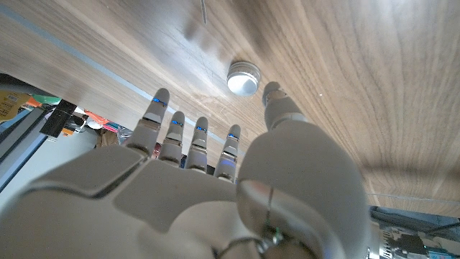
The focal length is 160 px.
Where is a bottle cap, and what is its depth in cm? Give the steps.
Location: (244, 78)
Edge pixels: (227, 76), (259, 81)
Size in the image = √((259 − 227)² + (81 − 76)²) = 32 px
Real size ≈ 3.5 cm
Depth = focal length × real size ÷ size in the image = 160 × 3.5 ÷ 32 = 17.5 cm
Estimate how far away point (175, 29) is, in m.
0.151
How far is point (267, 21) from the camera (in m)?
0.127
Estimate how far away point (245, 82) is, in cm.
17.2
